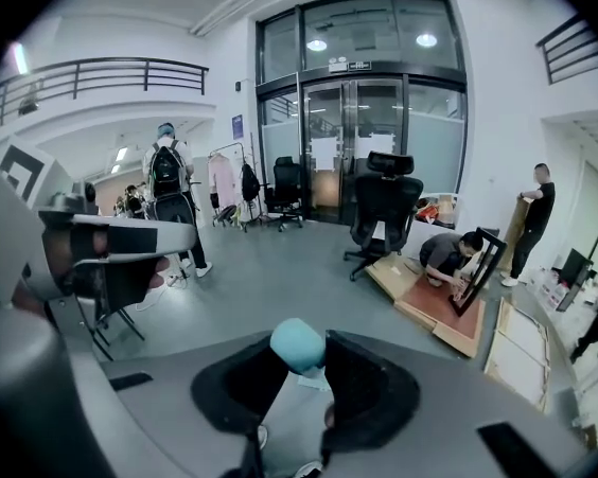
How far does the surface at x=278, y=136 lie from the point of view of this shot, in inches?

104.4in

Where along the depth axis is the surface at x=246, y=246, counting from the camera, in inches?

89.6in

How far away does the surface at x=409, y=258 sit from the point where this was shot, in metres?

1.656m

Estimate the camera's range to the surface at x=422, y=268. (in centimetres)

149.4cm

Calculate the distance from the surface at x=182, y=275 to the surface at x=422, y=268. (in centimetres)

281.8cm

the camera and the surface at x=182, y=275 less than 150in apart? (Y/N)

Y

